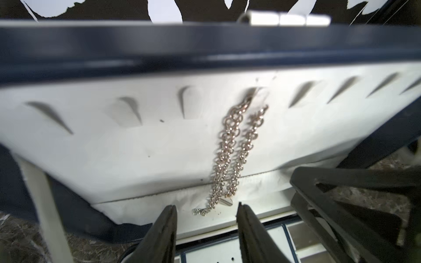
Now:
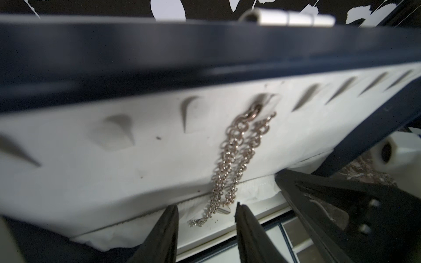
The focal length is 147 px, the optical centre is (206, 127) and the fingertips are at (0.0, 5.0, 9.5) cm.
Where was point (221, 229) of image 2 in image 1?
[223, 222]
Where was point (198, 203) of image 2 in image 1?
[201, 192]
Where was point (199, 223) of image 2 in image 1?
[203, 212]
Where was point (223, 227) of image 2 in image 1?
[226, 220]
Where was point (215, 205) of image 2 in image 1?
[218, 195]
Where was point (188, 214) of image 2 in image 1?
[191, 202]
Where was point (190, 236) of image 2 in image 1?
[194, 223]
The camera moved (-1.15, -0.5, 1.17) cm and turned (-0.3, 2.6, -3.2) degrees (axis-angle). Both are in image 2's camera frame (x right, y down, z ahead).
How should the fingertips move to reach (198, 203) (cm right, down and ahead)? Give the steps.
Match in image 1: (201, 192)
Lens distortion: small
Without the rotation = (201, 192) rotated by (0.3, -2.6, 3.2) degrees = (191, 191)
Shift in y = 191 - 203 = -12 px
Pixels from centre = 191 - 127 = 64 px
Depth = (focal length * move down - pixels from centre * move ahead) / shift = (147 * (-0.5) - 64 * 1.17) / (-12) = (-73.5 - 74.88) / (-12) = -148.38 / (-12) = 12.4 cm
Right of the camera ≈ -0.7 cm
Down from the camera ≈ 6.0 cm
Offset = (right, down, depth) - fingertips = (-0.7, 6.0, 12.4) - (0.0, 5.0, 9.5) = (-0.7, 1.0, 2.9) cm
Between the fingers? no
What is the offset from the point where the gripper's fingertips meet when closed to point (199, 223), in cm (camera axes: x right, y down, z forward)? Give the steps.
Match in image 1: (203, 212)
Lens distortion: small
Without the rotation = (203, 212) rotated by (0.3, -2.6, 3.2) degrees = (192, 211)
Shift in y = 211 - 223 = -12 px
Pixels from centre = 211 - 127 = 84 px
Depth = (focal length * move down - pixels from centre * move ahead) / shift = (147 * (-0.5) - 84 * 1.17) / (-12) = (-73.5 - 98.28) / (-12) = -171.78 / (-12) = 14.3 cm
Right of the camera ≈ -0.7 cm
Down from the camera ≈ 8.7 cm
Offset = (right, down, depth) - fingertips = (-0.7, 8.7, 14.3) - (0.0, 5.0, 9.5) = (-0.7, 3.7, 4.8) cm
Between the fingers? no
